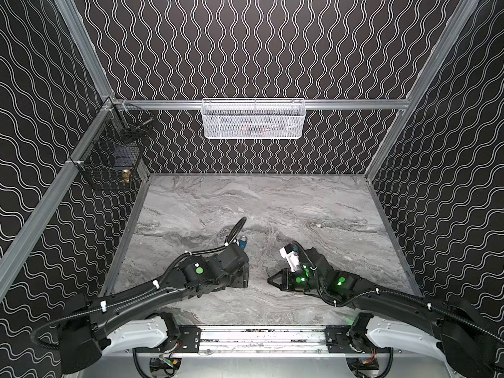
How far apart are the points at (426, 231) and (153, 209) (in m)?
1.115
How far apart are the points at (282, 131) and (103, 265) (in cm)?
87.1
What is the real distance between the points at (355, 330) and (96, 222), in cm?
92.4
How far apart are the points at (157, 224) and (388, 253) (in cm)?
97.7
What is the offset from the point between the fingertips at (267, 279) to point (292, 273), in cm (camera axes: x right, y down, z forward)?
7.0, -4.1, -7.0
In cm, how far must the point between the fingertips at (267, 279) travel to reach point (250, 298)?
12.0
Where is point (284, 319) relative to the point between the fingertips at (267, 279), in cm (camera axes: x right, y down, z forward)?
6.0, 14.2, 1.2
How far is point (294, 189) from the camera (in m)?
1.167
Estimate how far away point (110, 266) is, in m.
0.970
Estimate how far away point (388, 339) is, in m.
0.586
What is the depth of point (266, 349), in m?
0.748
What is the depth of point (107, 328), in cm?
42.1
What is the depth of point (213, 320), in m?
0.801
